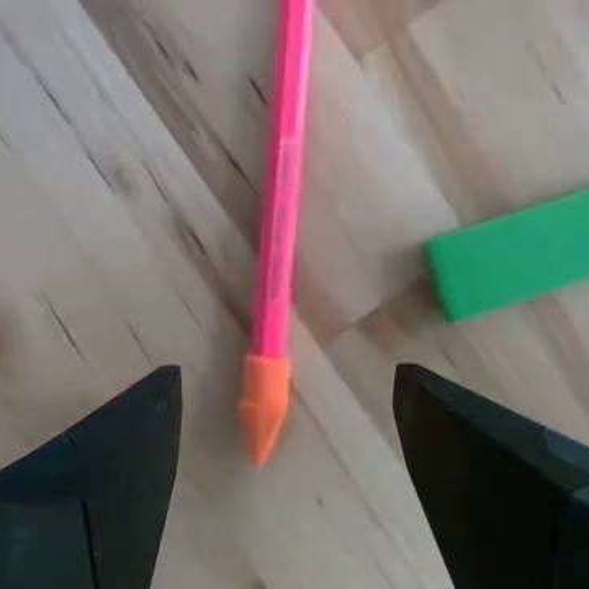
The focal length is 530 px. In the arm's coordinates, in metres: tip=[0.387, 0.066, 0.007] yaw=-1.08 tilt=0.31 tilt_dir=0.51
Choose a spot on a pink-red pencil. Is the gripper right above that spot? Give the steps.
Pink-red pencil: pixel (277, 246)
Where the gripper would land: (291, 372)
Error right in the image ≈ -0.003 m
Error up in the image ≈ 0.028 m
Image right, in the arm's axes = (cos(yaw), sin(yaw)) = (cos(-1.08), sin(-1.08)) = (0.471, -0.882)
Image up, in the arm's axes = (-sin(yaw), cos(yaw)) = (0.882, 0.471)
Move = error right · image right + error up · image up = -0.003 · (0.471, -0.882) + 0.028 · (0.882, 0.471) = (0.023, 0.016) m
Target = tip + move = (0.387, 0.066) + (0.023, 0.016) = (0.410, 0.082) m
Distance to move = √(0.023² + 0.016²) = 0.028 m
Lined up (within 0.02 m)? 0.028 ≥ 0.02, so no
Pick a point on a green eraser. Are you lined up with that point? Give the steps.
Green eraser: pixel (527, 251)
Where the gripper would land: (291, 372)
Error right in the image ≈ 0.054 m
Error up in the image ≈ 0.028 m
Image right, in the arm's axes = (cos(yaw), sin(yaw)) = (cos(-1.08), sin(-1.08)) = (0.471, -0.882)
Image up, in the arm's axes = (-sin(yaw), cos(yaw)) = (0.882, 0.471)
Move = error right · image right + error up · image up = 0.054 · (0.471, -0.882) + 0.028 · (0.882, 0.471) = (0.050, -0.034) m
Target = tip + move = (0.387, 0.066) + (0.050, -0.034) = (0.437, 0.032) m
Distance to move = √(0.050² + (-0.034)²) = 0.060 m
Lined up (within 0.02 m)? 0.060 ≥ 0.02, so no
